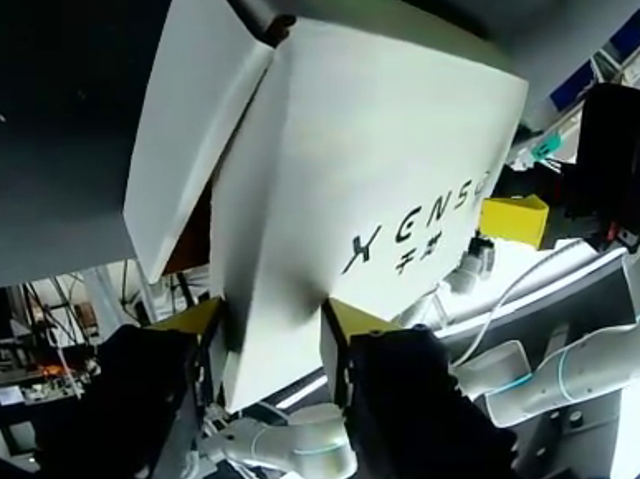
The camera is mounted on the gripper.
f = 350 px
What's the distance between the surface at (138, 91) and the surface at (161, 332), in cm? Approx. 7.5 centimeters
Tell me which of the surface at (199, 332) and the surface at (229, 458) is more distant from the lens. The surface at (229, 458)
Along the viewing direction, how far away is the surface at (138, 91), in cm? Approx. 9.4 centimeters
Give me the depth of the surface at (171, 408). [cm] Approx. 6.2 centimeters
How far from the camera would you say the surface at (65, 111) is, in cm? Approx. 8.3 centimeters
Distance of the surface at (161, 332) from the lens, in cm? Approx. 8.1 centimeters
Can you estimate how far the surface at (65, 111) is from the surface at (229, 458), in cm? Approx. 110.1 centimeters
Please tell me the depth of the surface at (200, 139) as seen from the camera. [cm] Approx. 7.4 centimeters
